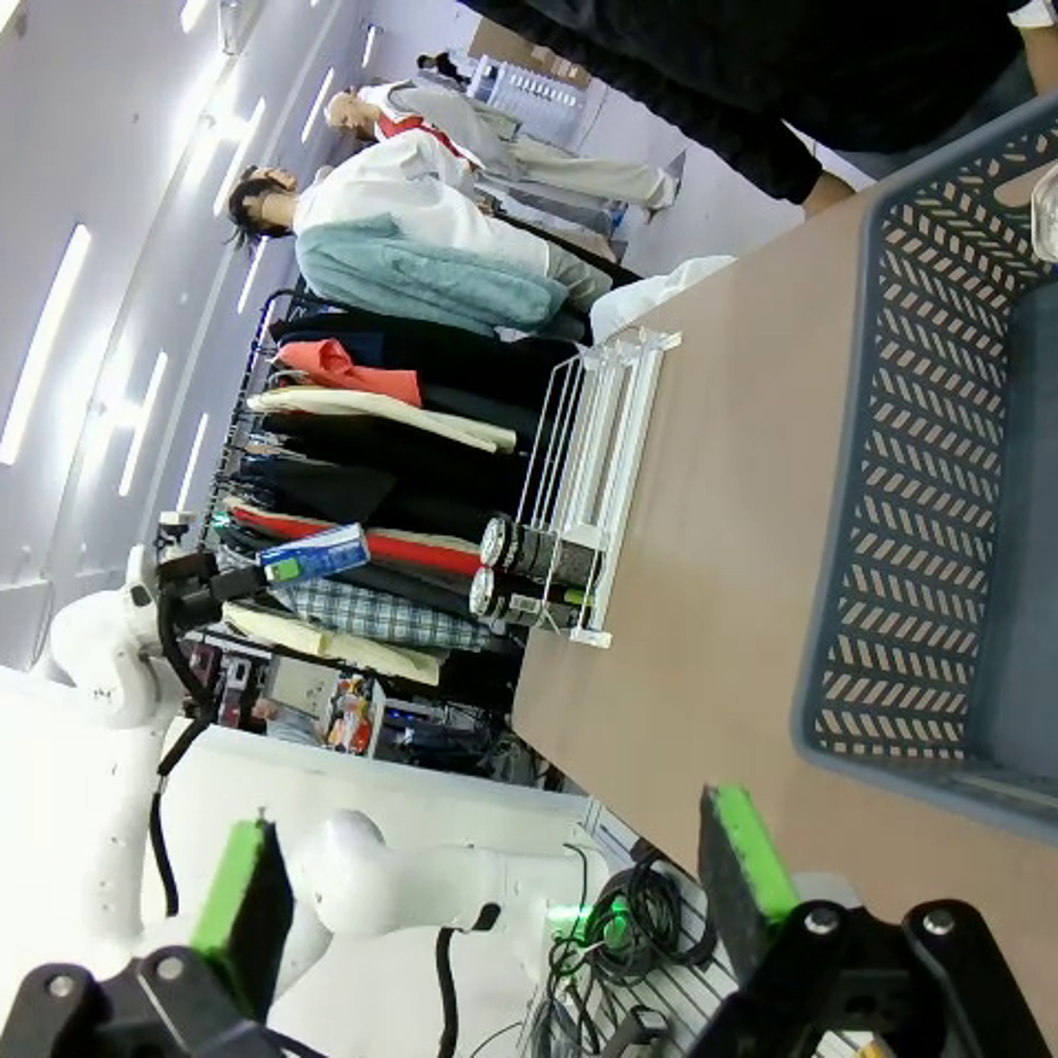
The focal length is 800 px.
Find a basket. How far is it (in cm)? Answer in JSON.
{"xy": [1010, 655], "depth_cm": 37.4}
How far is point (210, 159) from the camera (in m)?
4.130
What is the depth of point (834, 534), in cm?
35.9
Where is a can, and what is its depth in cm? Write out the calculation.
Pixel: (516, 549)
Edges: (482, 536), (592, 576)
Size in the image = √((592 - 482)² + (576 - 536)²) = 117 px
True size ≈ 13.5 cm
Distance = focal length × true size / size in the image = 800 × 13.5 / 117 = 92.3 cm
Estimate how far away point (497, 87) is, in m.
4.086
